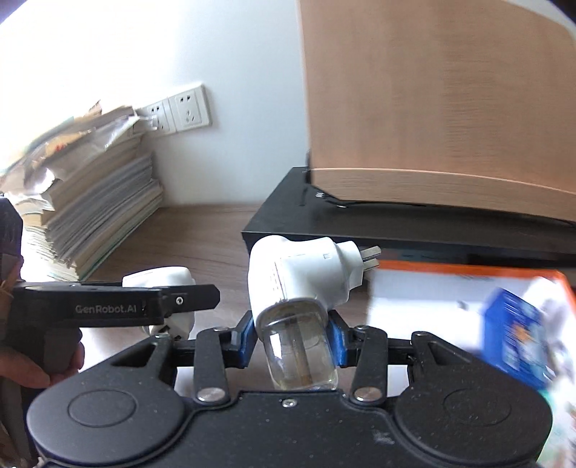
Q1. Along the viewing direction, how far away is the spot at (283,264) in cm?
A1. 14.3 cm

Q2. what is distance of the spot at (507,286) to the camera
I need it in cm.
A2. 21.3 cm

Q3. How far is it from the spot at (283,264) over to the spot at (356,274) in cm?
A3. 4.1 cm

Q4. Which is nearest the camera out of the spot at (356,274) and the spot at (261,106)?
A4. The spot at (356,274)

